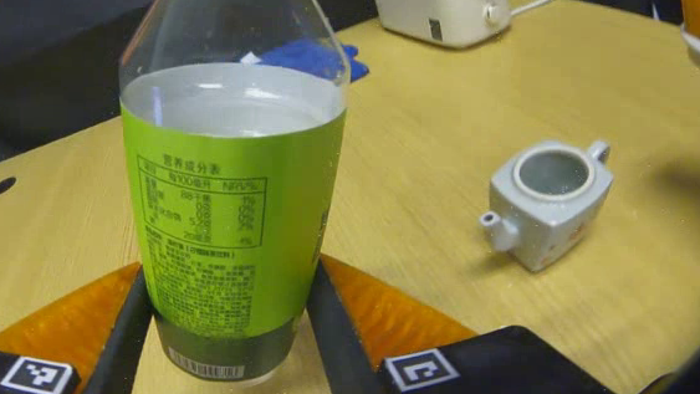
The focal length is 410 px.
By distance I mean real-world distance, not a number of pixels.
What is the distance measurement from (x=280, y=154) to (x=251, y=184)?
0.034 feet

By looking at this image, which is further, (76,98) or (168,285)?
(76,98)

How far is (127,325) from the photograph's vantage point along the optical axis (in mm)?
102

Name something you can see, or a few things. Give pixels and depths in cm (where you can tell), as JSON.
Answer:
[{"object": "teapot", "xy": [545, 200], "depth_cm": 19.1}, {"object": "table", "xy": [483, 86], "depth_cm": 40.8}, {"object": "water bottle", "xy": [233, 148]}]

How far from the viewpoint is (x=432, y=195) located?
29.5 centimetres

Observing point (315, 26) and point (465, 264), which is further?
point (465, 264)

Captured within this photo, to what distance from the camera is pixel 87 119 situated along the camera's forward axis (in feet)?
1.87

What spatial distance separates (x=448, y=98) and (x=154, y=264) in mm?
367

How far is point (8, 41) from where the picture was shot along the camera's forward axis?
1.397 ft

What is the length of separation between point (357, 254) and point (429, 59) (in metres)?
0.36

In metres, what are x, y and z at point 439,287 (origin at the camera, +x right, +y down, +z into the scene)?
(0.055, 0.062, 0.228)

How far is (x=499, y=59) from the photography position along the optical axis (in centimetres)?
44.9

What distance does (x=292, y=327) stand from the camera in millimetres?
143

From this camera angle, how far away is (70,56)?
489mm

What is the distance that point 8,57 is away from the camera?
442 millimetres

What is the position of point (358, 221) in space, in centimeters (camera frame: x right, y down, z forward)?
(0.7, 2.0, 28.9)

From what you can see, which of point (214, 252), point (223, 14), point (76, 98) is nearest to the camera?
point (223, 14)

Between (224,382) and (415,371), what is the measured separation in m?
0.09
